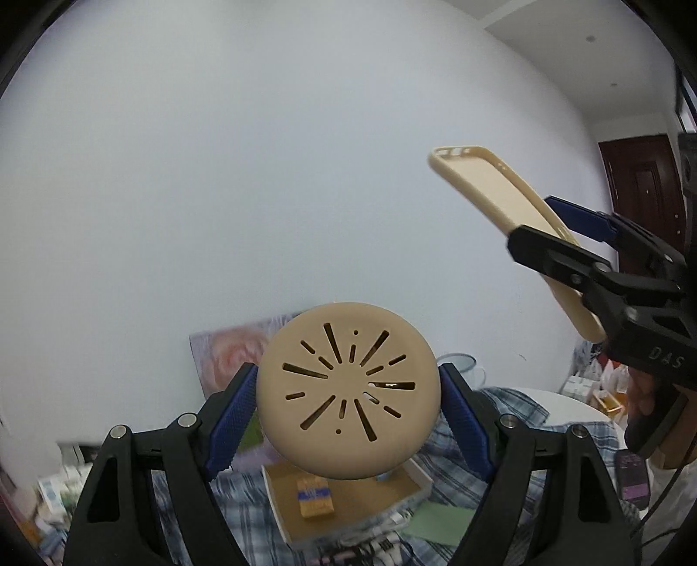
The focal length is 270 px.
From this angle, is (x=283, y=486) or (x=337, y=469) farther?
(x=283, y=486)

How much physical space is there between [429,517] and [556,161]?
172.2 centimetres

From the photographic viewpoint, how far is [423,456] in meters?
0.425

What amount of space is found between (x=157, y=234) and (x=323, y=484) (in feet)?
1.790

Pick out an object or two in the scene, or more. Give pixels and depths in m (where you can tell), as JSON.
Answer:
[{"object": "green sheet", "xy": [439, 523]}, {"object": "white mug", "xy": [461, 371]}, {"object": "small tan packet", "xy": [314, 499], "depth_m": 0.339}, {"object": "round beige soft disc", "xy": [346, 387], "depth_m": 0.101}, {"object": "open cardboard box", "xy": [349, 504], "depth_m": 0.341}, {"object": "blue plaid cloth", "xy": [520, 406], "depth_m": 0.462}]

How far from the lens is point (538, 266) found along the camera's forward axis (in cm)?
9.5

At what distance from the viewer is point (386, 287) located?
0.618m

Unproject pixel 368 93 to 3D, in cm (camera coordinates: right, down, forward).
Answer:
(5.4, -52.4, 55.6)

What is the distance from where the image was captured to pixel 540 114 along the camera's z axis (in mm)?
974

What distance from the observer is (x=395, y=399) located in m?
0.097

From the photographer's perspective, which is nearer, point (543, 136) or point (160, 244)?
point (160, 244)

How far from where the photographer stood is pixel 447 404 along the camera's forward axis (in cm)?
9.6

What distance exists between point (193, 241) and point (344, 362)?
1.505 ft

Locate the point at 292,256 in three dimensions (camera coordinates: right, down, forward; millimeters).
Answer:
(-110, -75, 523)

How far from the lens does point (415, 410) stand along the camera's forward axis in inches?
3.66

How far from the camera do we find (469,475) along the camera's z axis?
0.351 m

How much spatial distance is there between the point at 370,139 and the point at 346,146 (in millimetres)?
69

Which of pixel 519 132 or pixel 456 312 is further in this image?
pixel 519 132
